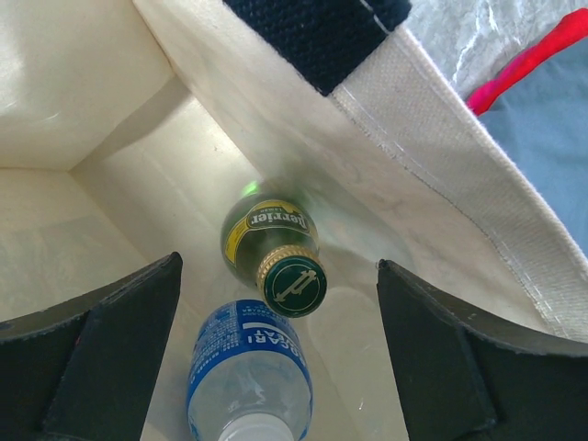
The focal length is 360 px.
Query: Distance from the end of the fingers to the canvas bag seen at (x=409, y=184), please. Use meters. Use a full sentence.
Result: The Euclidean distance from the gripper fingertips to the canvas bag is 0.07 m.
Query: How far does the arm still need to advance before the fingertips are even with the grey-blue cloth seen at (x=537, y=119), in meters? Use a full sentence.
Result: Along the tool axis, the grey-blue cloth seen at (x=537, y=119) sits beyond the tool tip by 0.17 m.
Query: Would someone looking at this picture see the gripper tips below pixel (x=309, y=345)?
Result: No.
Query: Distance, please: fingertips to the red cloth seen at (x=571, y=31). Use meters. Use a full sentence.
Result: The gap between the jaw tips and the red cloth seen at (x=571, y=31) is about 0.33 m.
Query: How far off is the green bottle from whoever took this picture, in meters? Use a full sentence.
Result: The distance from the camera to the green bottle is 0.19 m.
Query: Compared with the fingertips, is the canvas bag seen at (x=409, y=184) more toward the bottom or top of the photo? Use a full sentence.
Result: The canvas bag seen at (x=409, y=184) is nearer the top of the photo than the fingertips.
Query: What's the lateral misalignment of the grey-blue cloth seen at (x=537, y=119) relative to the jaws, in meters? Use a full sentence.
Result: Compared with the fingertips, the grey-blue cloth seen at (x=537, y=119) sits off to the side by 0.21 m right.
